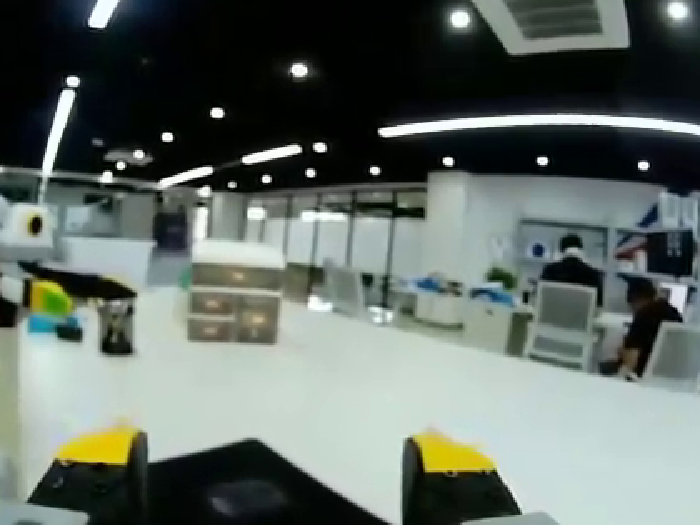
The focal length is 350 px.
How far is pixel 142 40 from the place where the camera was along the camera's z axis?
7.856 ft

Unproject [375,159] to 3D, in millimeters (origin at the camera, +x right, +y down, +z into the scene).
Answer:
(501, -1832, 6132)

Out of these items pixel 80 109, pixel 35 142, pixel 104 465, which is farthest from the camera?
pixel 35 142

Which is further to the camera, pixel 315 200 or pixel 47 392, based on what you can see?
pixel 315 200

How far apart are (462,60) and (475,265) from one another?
10.861ft

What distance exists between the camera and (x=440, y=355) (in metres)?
0.971

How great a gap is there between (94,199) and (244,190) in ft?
9.411

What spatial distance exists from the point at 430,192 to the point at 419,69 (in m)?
2.885

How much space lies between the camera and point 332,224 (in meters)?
6.250

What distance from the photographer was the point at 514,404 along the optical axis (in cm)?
63.7

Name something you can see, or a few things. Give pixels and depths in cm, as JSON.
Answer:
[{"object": "dark mouse", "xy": [245, 497], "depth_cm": 26.5}]

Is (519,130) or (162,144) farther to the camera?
(162,144)

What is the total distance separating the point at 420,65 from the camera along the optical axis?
118.88 inches

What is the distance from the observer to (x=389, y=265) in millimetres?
6209

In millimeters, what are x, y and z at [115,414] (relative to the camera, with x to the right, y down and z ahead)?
(-329, 222, 393)

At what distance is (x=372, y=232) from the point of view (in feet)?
20.518

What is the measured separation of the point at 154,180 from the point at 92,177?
1313 millimetres

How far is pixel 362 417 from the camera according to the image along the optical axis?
21.36 inches
